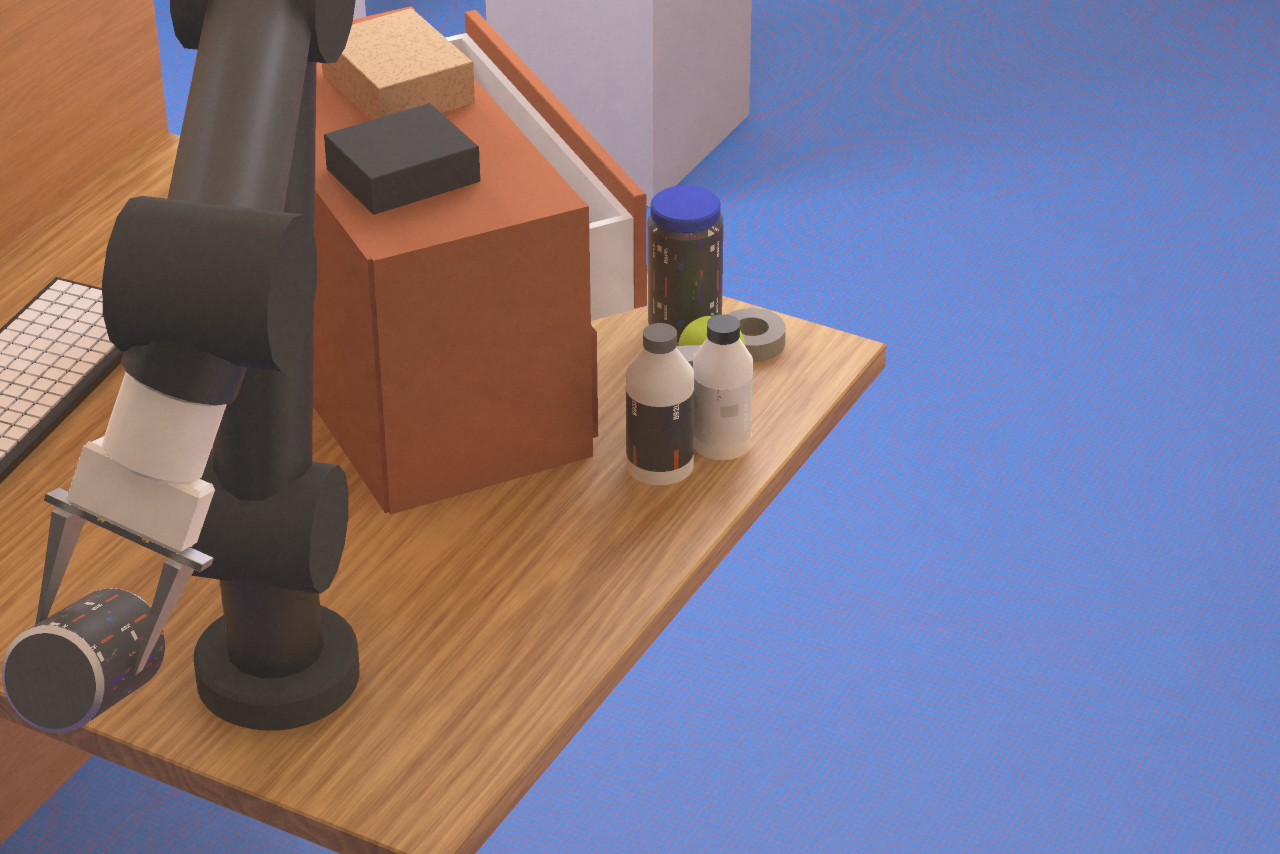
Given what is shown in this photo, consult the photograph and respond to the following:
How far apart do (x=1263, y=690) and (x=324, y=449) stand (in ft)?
4.390

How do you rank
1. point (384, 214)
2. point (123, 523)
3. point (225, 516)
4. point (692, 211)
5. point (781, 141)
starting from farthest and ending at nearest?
point (781, 141)
point (692, 211)
point (384, 214)
point (225, 516)
point (123, 523)

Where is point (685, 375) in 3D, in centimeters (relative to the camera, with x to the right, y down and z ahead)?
(4.0, -4.6, 262.6)

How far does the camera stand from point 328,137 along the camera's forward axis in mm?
2579

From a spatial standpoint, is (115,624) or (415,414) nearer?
(115,624)

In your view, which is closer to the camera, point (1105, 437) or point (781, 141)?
point (1105, 437)

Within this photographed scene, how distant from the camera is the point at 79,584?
2564mm

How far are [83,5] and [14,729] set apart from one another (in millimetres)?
819

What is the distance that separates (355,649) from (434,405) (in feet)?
0.858

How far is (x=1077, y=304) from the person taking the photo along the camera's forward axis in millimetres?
4194

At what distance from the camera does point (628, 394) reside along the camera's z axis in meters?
2.640

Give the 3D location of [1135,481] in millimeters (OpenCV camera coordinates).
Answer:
(647, 71, 3855)

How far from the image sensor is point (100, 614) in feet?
6.550

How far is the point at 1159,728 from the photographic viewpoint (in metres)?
3.465

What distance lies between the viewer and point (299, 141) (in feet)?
7.282

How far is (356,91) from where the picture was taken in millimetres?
2683

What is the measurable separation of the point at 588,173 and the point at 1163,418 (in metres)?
1.522
